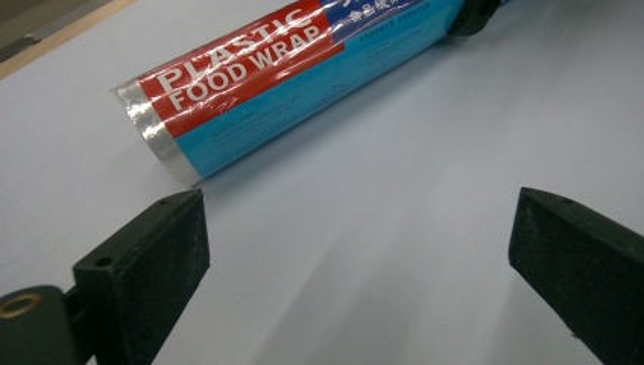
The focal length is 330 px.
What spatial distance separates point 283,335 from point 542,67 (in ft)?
0.700

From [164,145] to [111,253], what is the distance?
0.104 metres

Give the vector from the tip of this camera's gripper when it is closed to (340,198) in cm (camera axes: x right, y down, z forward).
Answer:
(0.0, 0.1, 5.6)

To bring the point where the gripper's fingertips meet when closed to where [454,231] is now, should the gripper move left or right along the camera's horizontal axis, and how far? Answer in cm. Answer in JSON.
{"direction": "right", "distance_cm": 5.1}

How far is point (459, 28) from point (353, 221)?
0.480 feet

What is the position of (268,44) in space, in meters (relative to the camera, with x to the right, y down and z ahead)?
(-0.027, -0.070, 0.167)

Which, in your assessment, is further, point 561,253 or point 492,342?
point 492,342

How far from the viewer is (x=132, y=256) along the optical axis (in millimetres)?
63

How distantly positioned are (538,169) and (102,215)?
234 mm

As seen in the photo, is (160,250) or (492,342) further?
(492,342)

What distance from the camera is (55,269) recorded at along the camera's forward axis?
0.559 feet

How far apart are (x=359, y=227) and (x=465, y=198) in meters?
0.053

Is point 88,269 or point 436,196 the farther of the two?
point 436,196

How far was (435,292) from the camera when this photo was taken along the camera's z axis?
0.136 m

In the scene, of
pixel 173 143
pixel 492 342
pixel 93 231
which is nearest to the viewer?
pixel 492 342

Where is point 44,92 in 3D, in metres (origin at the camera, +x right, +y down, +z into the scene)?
(-0.232, -0.076, 0.273)

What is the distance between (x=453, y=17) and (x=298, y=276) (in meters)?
0.182

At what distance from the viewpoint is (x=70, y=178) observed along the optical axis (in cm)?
20.8

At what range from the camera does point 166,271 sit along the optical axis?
74 mm

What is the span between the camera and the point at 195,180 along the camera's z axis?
178 mm

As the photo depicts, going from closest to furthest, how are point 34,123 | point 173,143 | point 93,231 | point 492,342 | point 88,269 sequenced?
point 88,269 < point 492,342 < point 173,143 < point 93,231 < point 34,123

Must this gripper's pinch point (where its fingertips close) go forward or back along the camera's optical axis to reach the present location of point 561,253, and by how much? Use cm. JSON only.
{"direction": "back", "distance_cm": 3.7}

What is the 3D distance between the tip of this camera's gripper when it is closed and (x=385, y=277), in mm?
48

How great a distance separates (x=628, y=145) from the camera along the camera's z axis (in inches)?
6.34

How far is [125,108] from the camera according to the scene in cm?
15.1

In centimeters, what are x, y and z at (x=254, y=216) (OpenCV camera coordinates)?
(-3.5, 1.8, 17.1)

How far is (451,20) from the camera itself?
206mm
